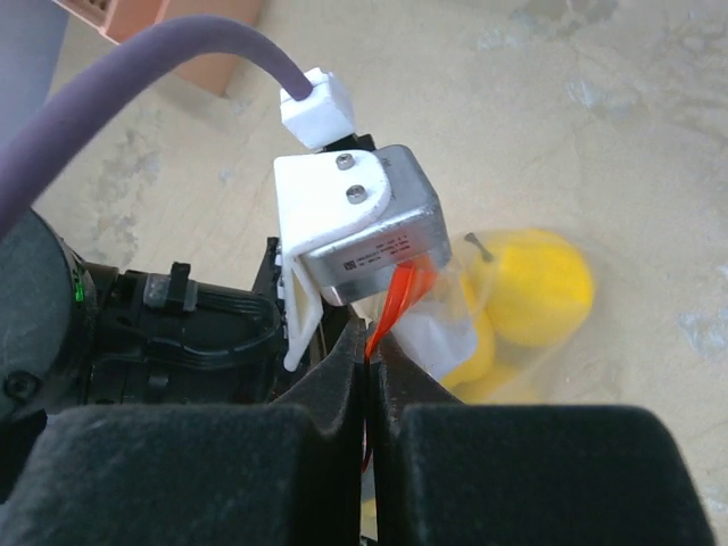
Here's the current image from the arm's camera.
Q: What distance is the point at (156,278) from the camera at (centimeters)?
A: 16.5 cm
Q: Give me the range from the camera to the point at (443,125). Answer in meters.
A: 0.349 m
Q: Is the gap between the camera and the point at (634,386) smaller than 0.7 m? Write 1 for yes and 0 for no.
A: 1
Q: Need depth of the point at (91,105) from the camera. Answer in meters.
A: 0.063 m
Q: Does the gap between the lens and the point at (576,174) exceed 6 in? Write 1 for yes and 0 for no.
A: 1
